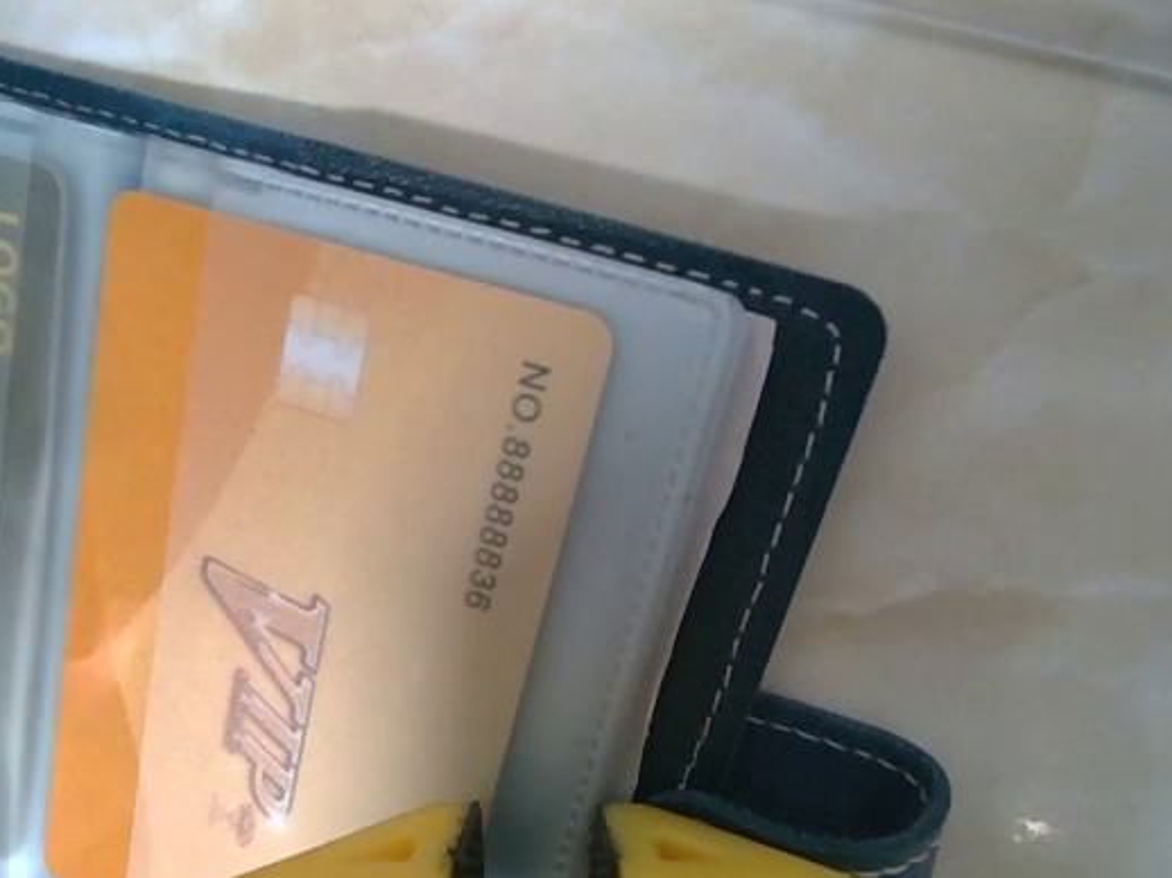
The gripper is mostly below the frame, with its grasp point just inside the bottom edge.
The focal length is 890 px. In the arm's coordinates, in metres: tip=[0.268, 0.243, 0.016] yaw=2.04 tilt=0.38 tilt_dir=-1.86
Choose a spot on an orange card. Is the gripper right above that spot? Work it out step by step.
Orange card: at (329, 591)
Going straight down, the gripper lands at: (540, 846)
Error right in the image ≈ -0.022 m
Error up in the image ≈ 0.027 m
Image right, in the arm's axes = (cos(yaw), sin(yaw)) = (cos(2.04), sin(2.04)) = (-0.452, 0.892)
Image up, in the arm's axes = (-sin(yaw), cos(yaw)) = (-0.892, -0.452)
Move = error right * image right + error up * image up = -0.022 * (-0.452, 0.892) + 0.027 * (-0.892, -0.452) = (-0.014, -0.032) m
Goal = tip + move = (0.268, 0.243) + (-0.014, -0.032) = (0.254, 0.211) m
Distance to move = sqrt((-0.014)^2 + (-0.032)^2) = 0.035 m
Lined up (within 0.02 m)? 0.035 >= 0.02, so no
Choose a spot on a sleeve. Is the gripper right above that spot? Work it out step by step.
Sleeve: at (648, 521)
Going straight down, the gripper lands at: (540, 846)
Error right in the image ≈ 0.010 m
Error up in the image ≈ 0.036 m
Image right, in the arm's axes = (cos(yaw), sin(yaw)) = (cos(2.04), sin(2.04)) = (-0.452, 0.892)
Image up, in the arm's axes = (-sin(yaw), cos(yaw)) = (-0.892, -0.452)
Move = error right * image right + error up * image up = 0.010 * (-0.452, 0.892) + 0.036 * (-0.892, -0.452) = (-0.037, -0.007) m
Goal = tip + move = (0.268, 0.243) + (-0.037, -0.007) = (0.231, 0.236) m
Distance to move = sqrt((-0.037)^2 + (-0.007)^2) = 0.038 m
Lined up (within 0.02 m)? 0.038 >= 0.02, so no
